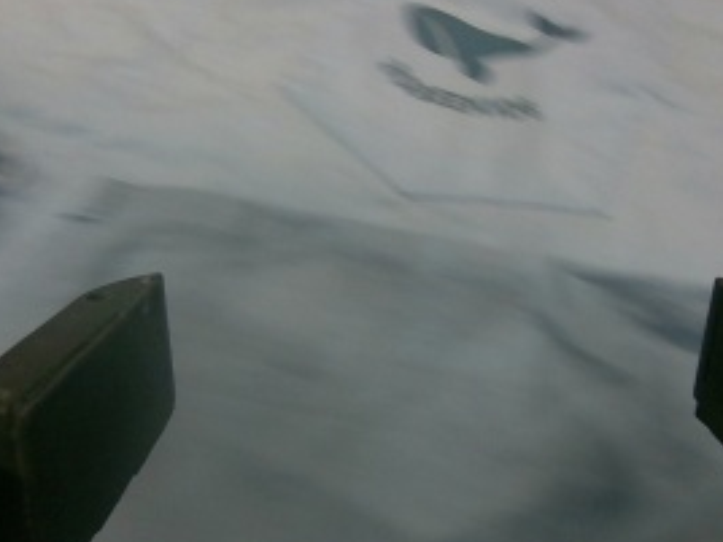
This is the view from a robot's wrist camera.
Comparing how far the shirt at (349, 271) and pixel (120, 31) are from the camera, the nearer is the shirt at (349, 271).
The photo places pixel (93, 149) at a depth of 139 millimetres.
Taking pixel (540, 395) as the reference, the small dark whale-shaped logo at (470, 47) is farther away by 41 millimetres.
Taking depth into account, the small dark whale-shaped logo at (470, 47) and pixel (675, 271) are 79 millimetres apart.
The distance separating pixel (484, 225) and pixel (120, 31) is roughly 109 millimetres.
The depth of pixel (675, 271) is 129 millimetres.
